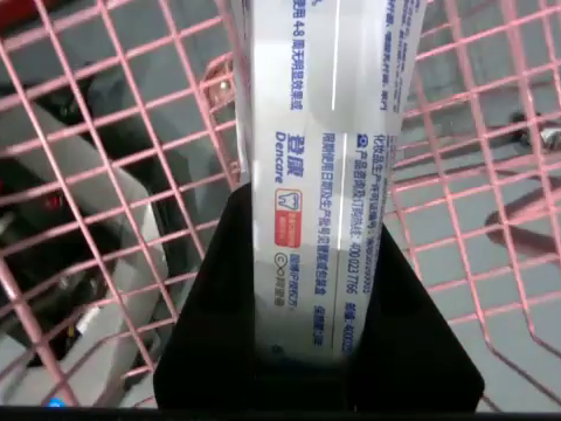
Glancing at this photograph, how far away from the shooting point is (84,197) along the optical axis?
593 mm

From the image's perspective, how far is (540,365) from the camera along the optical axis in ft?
2.89

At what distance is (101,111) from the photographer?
0.78m

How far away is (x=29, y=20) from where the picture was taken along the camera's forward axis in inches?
29.18

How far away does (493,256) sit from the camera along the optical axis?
2.717 ft

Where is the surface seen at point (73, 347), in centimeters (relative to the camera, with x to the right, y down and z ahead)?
(-39.7, 26.3, 70.5)

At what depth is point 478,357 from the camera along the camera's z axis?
34.73 inches

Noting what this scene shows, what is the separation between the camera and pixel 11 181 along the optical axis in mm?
599

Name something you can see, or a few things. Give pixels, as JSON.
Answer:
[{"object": "box", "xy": [330, 176]}]

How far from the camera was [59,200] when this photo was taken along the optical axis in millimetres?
596

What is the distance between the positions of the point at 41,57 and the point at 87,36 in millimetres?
118

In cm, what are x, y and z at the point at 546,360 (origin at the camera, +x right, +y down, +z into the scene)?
(59.1, 33.5, 87.4)
